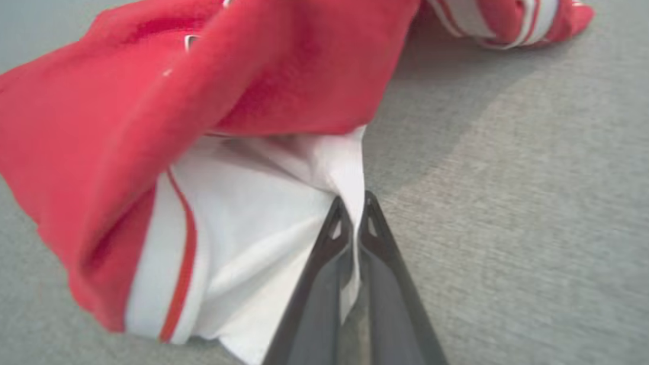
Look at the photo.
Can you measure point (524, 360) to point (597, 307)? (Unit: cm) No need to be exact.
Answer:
3 cm
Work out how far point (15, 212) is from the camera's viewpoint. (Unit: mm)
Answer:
158 mm
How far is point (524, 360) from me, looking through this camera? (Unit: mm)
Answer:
78 mm
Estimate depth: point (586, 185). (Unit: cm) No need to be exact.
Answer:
10 cm
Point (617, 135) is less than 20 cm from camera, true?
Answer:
yes
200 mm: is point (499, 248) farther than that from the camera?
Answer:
no
